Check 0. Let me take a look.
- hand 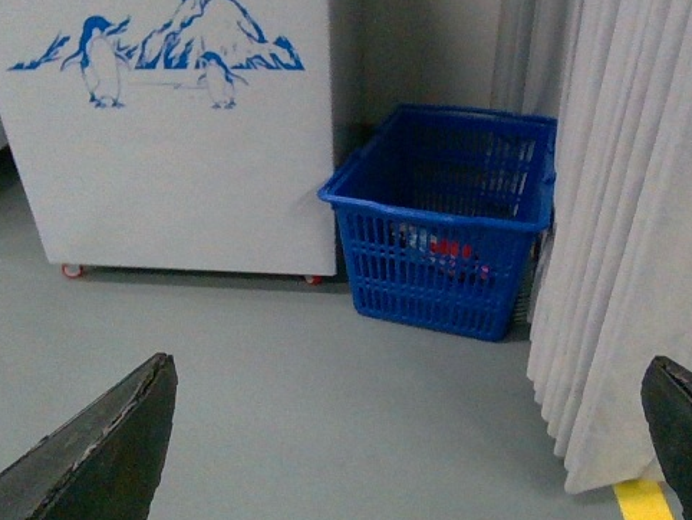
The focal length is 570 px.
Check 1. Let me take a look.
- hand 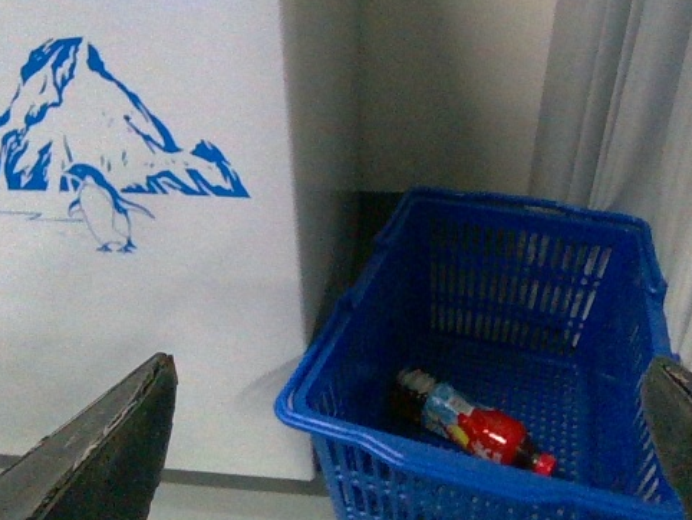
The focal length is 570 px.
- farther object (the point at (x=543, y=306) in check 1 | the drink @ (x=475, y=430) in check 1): point at (x=543, y=306) in check 1
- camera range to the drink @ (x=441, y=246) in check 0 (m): 0.846
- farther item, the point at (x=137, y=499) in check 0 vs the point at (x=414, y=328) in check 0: point at (x=414, y=328) in check 0
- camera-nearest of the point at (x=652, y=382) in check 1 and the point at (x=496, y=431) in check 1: point at (x=652, y=382) in check 1
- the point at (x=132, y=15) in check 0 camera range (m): 0.790
